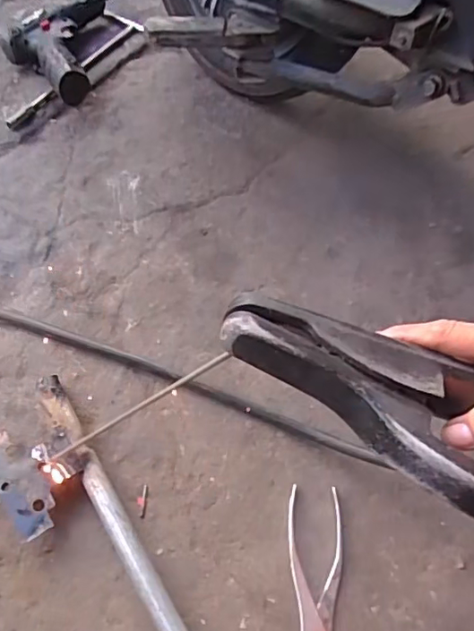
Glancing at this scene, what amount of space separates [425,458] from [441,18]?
0.463m

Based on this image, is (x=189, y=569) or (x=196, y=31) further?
(x=196, y=31)

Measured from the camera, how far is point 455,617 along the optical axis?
500 millimetres

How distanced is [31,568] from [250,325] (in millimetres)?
352

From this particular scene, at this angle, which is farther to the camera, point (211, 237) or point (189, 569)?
point (211, 237)

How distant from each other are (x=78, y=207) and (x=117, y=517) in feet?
1.379

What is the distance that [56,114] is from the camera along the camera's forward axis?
32.51 inches

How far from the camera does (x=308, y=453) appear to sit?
570 millimetres

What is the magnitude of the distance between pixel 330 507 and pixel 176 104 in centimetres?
61.0

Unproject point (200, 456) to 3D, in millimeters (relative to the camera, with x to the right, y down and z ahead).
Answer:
(-40, 152, 554)

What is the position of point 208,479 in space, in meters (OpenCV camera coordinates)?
(-0.031, 0.173, 0.542)

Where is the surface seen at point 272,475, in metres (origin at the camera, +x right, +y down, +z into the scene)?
(0.035, 0.170, 0.551)

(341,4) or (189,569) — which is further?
(341,4)

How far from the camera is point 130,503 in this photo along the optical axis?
1.694 ft

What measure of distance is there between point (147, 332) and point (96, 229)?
170mm

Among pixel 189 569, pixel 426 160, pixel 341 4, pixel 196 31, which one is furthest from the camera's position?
pixel 426 160

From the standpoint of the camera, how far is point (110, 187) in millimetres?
745

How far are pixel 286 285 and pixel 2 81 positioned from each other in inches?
21.31

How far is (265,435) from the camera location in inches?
22.59

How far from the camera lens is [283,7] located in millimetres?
644

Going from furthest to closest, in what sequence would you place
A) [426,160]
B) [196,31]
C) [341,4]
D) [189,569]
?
[426,160] → [196,31] → [341,4] → [189,569]

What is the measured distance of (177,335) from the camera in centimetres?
62.7

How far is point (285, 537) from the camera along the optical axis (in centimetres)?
51.9
